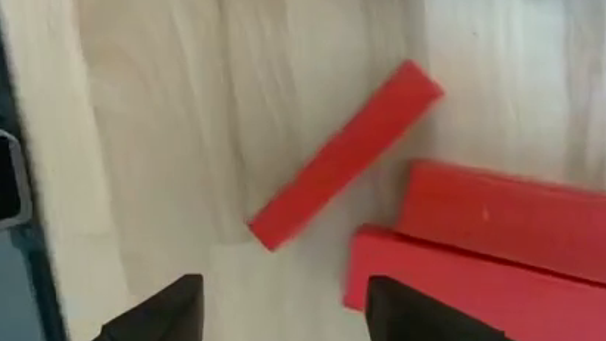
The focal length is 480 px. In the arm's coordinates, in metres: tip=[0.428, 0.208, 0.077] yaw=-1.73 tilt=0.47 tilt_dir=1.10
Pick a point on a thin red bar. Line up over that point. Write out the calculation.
Thin red bar: at (345, 158)
Spot straight below the gripper: (362, 220)
Offset right in the image ≈ -0.003 m
Offset up in the image ≈ 0.024 m
Image right, in the arm's axes = (cos(yaw), sin(yaw)) = (cos(-1.73), sin(-1.73)) = (-0.159, -0.987)
Image up, in the arm's axes = (-sin(yaw), cos(yaw)) = (0.987, -0.159)
Move = offset right × image right + offset up × image up = -0.003 × (-0.159, -0.987) + 0.024 × (0.987, -0.159) = (0.024, -0.001) m
New position = tip + move = (0.428, 0.208) + (0.024, -0.001) = (0.452, 0.207) m
Length of the move = √(0.024² + (-0.001)²) = 0.024 m
Lined up before the move (within 0.02 m)? 0.024 ≥ 0.02, so no
